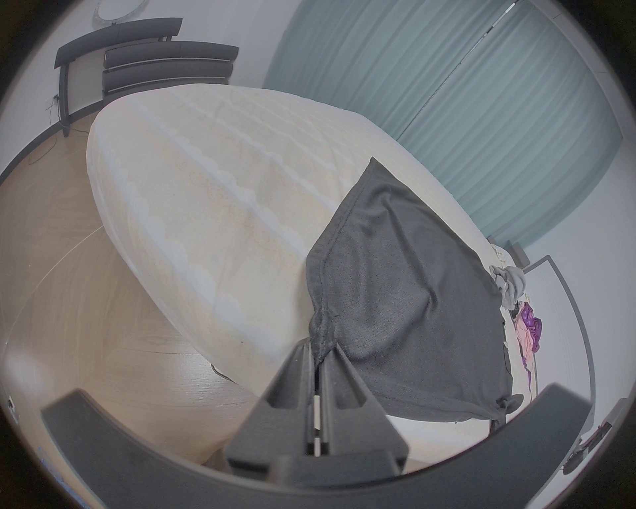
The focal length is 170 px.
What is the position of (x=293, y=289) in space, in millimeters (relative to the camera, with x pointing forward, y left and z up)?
(125, 18, -25)

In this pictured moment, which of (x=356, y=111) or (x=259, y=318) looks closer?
(x=259, y=318)

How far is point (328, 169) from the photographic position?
0.241m

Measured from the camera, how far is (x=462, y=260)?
0.315 m

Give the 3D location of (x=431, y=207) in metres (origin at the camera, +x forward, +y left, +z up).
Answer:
(0.434, -0.331, 0.137)

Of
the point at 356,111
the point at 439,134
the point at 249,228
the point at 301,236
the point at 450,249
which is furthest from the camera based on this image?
the point at 356,111

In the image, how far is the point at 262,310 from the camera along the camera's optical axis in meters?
0.108

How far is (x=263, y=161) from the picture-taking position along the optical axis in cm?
18.2

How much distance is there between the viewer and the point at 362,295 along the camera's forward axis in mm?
142

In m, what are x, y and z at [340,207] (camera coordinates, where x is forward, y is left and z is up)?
(0.201, -0.027, 0.056)

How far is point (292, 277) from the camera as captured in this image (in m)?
0.129

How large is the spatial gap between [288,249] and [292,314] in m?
0.053

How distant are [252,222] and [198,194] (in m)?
0.055

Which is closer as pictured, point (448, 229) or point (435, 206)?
point (448, 229)

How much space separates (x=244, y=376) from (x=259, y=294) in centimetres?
6.7

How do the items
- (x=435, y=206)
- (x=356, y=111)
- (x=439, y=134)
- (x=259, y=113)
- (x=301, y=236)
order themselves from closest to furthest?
1. (x=301, y=236)
2. (x=259, y=113)
3. (x=435, y=206)
4. (x=439, y=134)
5. (x=356, y=111)

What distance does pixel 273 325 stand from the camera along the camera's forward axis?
10.7cm

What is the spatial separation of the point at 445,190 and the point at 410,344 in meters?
1.197

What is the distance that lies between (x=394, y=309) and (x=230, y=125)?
0.314 meters

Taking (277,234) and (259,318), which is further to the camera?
(277,234)

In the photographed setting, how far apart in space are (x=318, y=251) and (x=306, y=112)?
467 mm

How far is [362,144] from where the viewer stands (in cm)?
43.6

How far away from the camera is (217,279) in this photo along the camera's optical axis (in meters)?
0.105
